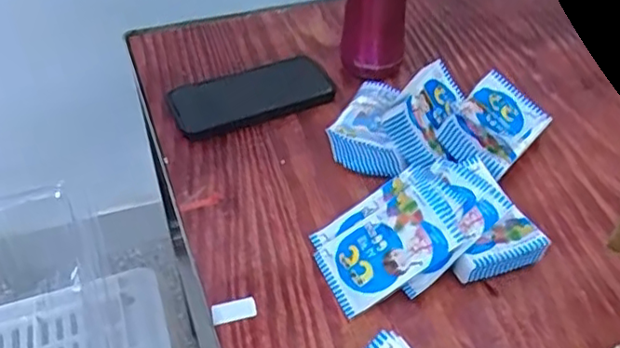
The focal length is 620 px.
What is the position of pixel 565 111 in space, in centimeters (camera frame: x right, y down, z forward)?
(26.4, -6.5, 64.1)

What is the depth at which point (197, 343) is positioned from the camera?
3.815ft

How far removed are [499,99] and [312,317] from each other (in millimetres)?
288

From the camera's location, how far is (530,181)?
56.9cm

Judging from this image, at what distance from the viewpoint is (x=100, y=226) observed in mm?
1247

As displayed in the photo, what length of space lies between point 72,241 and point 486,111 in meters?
0.936

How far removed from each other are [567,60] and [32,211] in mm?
927

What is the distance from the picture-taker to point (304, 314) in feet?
1.513

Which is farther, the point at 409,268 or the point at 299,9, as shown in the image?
the point at 299,9

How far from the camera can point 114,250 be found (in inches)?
51.45

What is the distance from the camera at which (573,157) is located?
0.589 m

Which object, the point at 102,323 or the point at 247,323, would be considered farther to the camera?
the point at 102,323

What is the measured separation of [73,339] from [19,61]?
1.158 feet

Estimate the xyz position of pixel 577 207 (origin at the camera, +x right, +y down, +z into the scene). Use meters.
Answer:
(0.232, 0.029, 0.539)

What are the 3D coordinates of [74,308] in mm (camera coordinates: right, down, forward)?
(-276, 158, 731)

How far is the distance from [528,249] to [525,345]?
7.5 centimetres

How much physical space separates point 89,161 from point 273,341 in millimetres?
778

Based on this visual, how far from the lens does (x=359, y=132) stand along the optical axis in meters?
0.590

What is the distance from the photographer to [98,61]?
840 millimetres

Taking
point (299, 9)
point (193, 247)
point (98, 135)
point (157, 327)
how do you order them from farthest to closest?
point (98, 135) > point (299, 9) > point (157, 327) > point (193, 247)

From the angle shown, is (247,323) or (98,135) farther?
(98,135)

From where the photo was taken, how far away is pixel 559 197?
0.551 meters

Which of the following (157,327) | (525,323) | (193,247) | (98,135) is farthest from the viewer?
(98,135)
